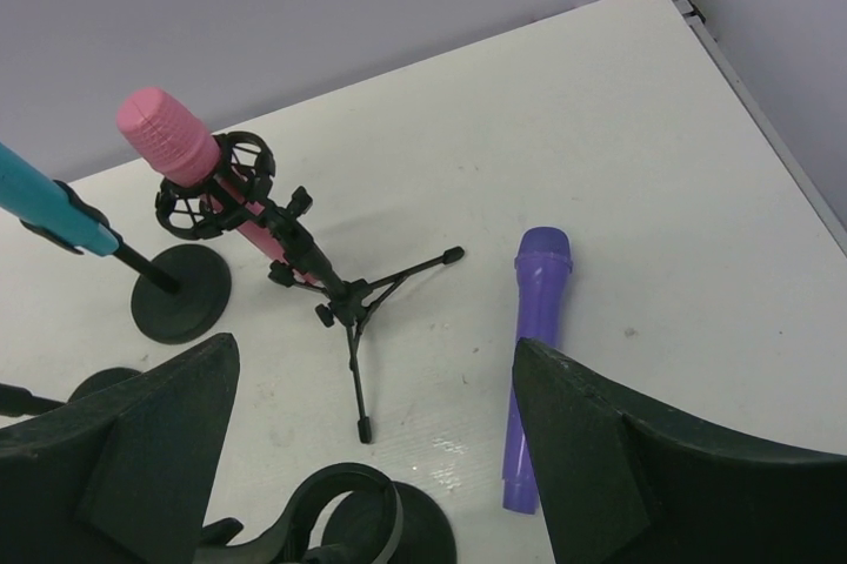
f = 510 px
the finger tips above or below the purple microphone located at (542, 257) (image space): below
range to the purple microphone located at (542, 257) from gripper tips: 31.6 centimeters
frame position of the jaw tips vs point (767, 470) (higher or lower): higher
